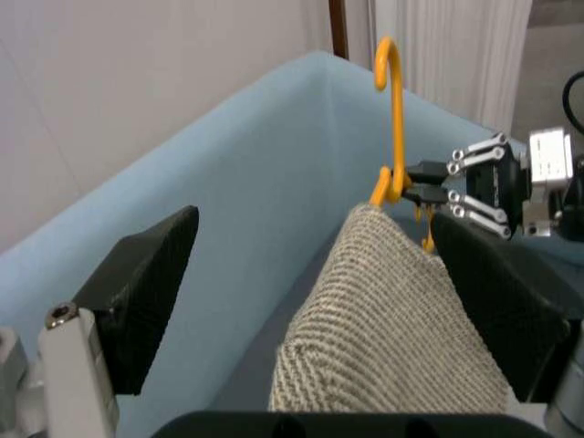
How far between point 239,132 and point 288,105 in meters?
0.15

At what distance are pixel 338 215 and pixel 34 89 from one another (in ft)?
2.41

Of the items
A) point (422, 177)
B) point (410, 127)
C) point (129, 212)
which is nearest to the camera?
point (422, 177)

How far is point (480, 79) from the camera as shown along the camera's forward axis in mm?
994

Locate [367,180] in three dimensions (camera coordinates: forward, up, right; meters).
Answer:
(0.833, 0.087, 0.220)

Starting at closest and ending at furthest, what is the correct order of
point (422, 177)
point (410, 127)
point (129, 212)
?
point (422, 177), point (129, 212), point (410, 127)

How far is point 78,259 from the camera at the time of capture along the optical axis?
0.43 meters

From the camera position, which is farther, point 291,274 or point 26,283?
point 291,274

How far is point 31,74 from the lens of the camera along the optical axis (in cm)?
45.6

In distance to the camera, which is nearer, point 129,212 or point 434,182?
point 434,182

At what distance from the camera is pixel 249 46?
0.79 metres

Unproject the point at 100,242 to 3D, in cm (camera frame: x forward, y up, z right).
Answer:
(45.1, -2.4, -29.1)

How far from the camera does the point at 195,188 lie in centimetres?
56.3

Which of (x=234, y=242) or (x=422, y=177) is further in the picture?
(x=234, y=242)

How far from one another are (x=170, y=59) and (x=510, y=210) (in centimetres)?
63.3

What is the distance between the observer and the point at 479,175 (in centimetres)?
32.3

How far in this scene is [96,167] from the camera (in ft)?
1.81

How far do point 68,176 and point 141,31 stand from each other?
9.71 inches

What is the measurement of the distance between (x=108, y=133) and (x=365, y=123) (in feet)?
1.93

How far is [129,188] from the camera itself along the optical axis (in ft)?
1.65

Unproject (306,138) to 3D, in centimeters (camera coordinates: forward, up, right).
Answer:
(76.5, 16.2, 4.4)

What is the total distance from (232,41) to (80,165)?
16.13 inches

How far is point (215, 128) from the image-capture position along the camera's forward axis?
0.60 meters
